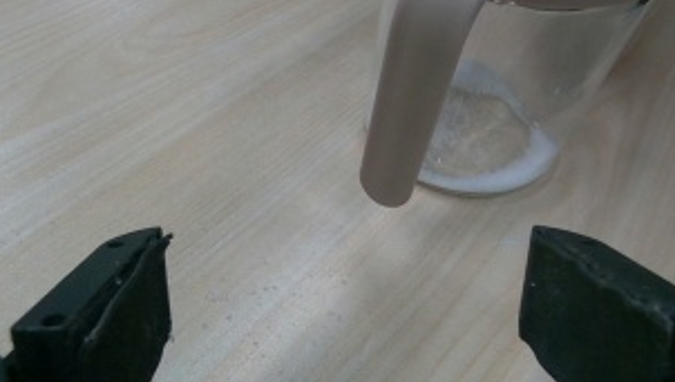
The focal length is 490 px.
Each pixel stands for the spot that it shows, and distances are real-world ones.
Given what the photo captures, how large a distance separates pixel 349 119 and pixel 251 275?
8.7cm

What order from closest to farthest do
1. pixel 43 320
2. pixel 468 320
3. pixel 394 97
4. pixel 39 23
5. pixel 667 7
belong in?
pixel 43 320, pixel 394 97, pixel 468 320, pixel 39 23, pixel 667 7

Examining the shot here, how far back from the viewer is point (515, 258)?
0.17 meters

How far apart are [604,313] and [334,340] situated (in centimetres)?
8.6

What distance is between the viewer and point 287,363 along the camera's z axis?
14.0cm

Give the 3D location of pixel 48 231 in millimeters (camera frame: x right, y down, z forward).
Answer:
(-100, 14, 160)

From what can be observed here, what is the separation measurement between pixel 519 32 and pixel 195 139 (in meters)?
0.12

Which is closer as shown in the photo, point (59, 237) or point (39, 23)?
point (59, 237)

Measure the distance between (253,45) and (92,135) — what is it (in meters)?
0.09

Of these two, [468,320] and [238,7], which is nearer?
[468,320]

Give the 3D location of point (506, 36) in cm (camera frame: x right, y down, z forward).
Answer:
(4.7, -4.3, 14.0)

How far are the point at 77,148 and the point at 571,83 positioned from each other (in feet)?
0.59

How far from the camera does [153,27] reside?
0.804 feet

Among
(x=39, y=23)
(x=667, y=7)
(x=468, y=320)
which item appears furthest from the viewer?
(x=667, y=7)

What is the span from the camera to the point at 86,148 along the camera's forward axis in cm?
18.6

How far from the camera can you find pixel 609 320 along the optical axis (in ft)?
0.25

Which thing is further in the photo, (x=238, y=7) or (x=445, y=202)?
(x=238, y=7)

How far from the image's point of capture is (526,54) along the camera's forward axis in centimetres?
14.4

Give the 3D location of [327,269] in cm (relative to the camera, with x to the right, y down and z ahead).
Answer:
(-0.4, 2.7, 16.3)

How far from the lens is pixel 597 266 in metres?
0.08

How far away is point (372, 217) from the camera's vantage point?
0.18 meters

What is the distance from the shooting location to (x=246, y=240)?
167mm
